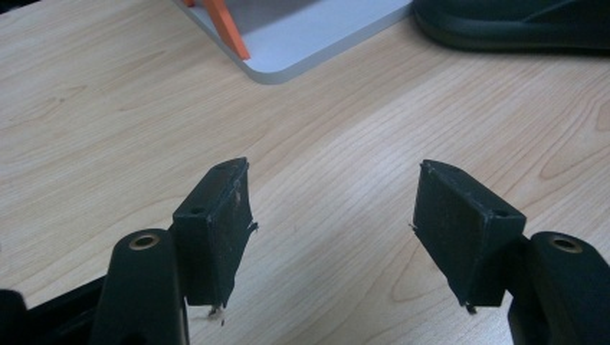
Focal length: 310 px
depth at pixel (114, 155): 216 millimetres.
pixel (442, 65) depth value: 240 millimetres.
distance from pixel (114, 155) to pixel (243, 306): 143 millimetres.
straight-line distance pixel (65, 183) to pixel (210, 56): 148 millimetres.
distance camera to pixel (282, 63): 243 millimetres.
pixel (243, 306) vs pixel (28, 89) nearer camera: Pixel (243, 306).
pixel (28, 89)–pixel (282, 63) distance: 223 millimetres.
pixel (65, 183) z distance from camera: 206 millimetres.
